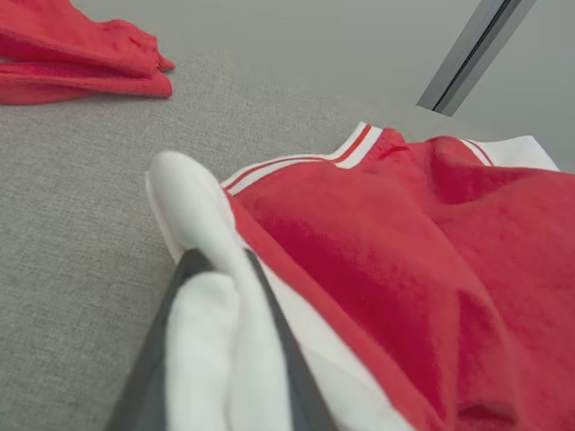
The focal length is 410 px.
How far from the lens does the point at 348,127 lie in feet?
1.002

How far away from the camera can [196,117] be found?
250 millimetres

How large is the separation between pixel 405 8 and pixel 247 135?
47.6 cm

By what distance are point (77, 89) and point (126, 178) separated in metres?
0.073

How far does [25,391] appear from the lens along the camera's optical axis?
11.7 cm

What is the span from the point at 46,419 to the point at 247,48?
0.631 meters

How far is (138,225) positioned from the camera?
0.174 metres

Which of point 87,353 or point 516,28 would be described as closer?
point 87,353

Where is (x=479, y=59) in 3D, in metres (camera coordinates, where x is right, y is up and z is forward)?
(0.284, 0.232, 0.661)

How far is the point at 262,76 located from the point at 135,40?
119 millimetres

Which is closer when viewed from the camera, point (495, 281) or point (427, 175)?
point (495, 281)

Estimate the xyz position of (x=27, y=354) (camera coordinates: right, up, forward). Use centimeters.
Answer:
(-8.6, -4.6, 12.4)

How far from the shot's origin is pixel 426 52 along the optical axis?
2.143 ft

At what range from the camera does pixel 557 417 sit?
5.94 inches

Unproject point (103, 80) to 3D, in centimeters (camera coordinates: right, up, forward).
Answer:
(-10.3, 7.7, 22.4)

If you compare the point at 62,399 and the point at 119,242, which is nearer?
the point at 62,399

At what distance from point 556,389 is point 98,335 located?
0.539 ft

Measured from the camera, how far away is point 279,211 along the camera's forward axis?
14.9 cm

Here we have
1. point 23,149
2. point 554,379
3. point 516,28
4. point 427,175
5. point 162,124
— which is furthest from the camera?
point 516,28

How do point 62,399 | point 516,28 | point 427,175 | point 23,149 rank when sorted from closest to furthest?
1. point 62,399
2. point 23,149
3. point 427,175
4. point 516,28

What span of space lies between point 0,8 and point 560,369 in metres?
0.314

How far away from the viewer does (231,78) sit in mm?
310

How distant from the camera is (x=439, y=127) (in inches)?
14.37
